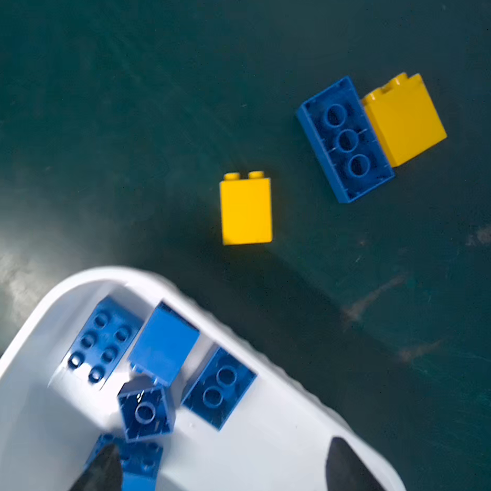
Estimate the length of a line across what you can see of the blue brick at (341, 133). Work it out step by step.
Physical size ~ 6.4 cm
Opposite edges: (321, 92), (369, 191)
Apparent size = sqrt((369 - 321)**2 + (191 - 92)**2) = 110 px
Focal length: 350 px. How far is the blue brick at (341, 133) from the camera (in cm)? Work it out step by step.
Distance = focal length * physical size / apparent size = 350 * 6.4 / 110 = 20.4 cm
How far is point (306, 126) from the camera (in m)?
0.223
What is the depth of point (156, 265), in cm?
24.8
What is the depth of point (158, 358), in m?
0.221
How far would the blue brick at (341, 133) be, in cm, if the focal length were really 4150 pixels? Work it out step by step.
Distance = focal length * physical size / apparent size = 4150 * 6.4 / 110 = 241.5 cm
